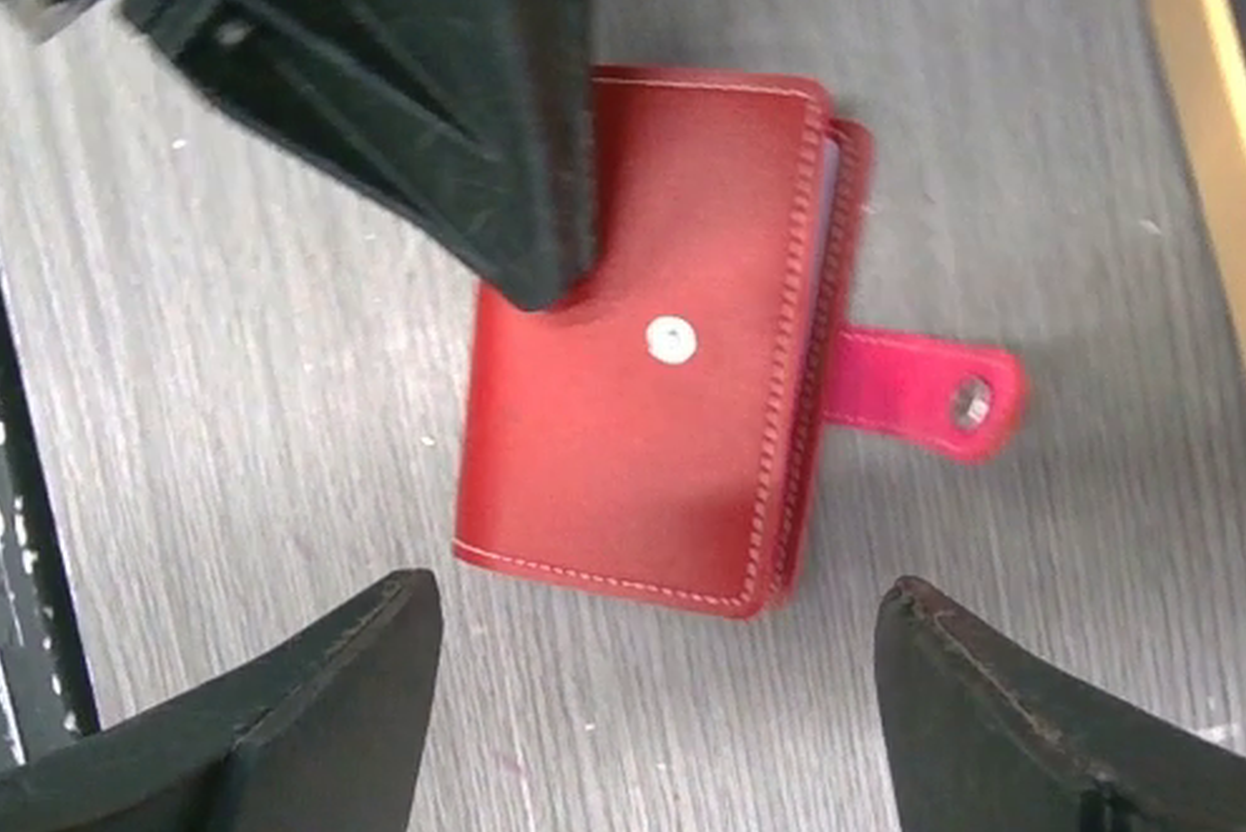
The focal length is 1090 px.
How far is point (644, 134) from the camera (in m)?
0.210
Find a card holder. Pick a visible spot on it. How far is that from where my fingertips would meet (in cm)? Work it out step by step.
Where the fingertips would meet: pixel (648, 601), depth ≈ 14.9 cm
Card holder: pixel (656, 393), depth ≈ 21.5 cm
Forward = object depth − fingertip depth = 21.5 − 14.9 = 6.6 cm
Right of the fingertips ≈ 0.0 cm
Down from the fingertips ≈ -3.3 cm
Distance = √(forward² + right² + down²) = √(6.6² + 0.0² + (-3.3)²) = 7.4 cm
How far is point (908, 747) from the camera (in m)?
0.131
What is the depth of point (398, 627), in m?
0.129
